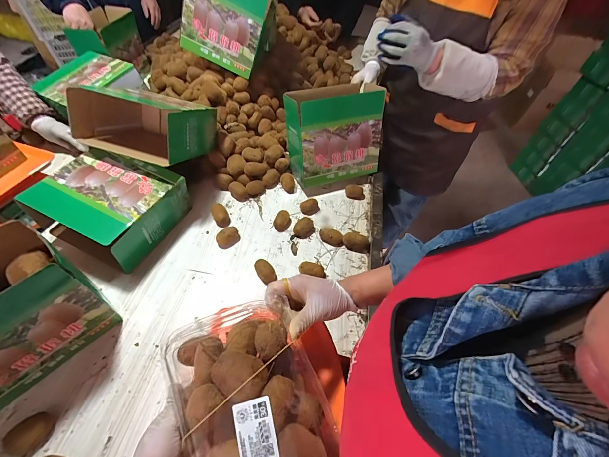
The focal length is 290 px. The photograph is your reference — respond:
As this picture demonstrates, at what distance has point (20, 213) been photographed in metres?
0.685

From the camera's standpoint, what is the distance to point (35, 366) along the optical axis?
1.643 ft

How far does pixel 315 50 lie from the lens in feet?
4.663

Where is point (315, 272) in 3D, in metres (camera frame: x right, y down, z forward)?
(0.027, 0.103, 0.675)

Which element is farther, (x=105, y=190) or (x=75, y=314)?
(x=105, y=190)

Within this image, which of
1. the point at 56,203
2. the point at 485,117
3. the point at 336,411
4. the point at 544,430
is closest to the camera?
the point at 544,430

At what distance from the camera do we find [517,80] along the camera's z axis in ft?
2.285

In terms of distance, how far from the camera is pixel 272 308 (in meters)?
0.396

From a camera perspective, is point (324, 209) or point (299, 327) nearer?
point (299, 327)

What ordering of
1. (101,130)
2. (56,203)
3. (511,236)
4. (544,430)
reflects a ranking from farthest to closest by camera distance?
(101,130)
(56,203)
(511,236)
(544,430)

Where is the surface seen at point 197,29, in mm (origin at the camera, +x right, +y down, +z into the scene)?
(-346, -645, 940)

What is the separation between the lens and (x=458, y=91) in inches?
31.02

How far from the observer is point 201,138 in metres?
0.799

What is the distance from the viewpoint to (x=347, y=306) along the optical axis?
413mm

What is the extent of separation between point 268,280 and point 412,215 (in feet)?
2.944

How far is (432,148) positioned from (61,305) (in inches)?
45.64

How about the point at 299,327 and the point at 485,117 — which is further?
the point at 485,117

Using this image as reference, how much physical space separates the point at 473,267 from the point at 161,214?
66.9 centimetres

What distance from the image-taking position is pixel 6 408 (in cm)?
49.9

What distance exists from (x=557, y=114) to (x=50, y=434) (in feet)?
6.512

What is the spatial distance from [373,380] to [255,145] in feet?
2.758

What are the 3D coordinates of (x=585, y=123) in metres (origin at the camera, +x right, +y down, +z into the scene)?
(1.151, -0.429, 1.189)

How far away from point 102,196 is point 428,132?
1020 millimetres
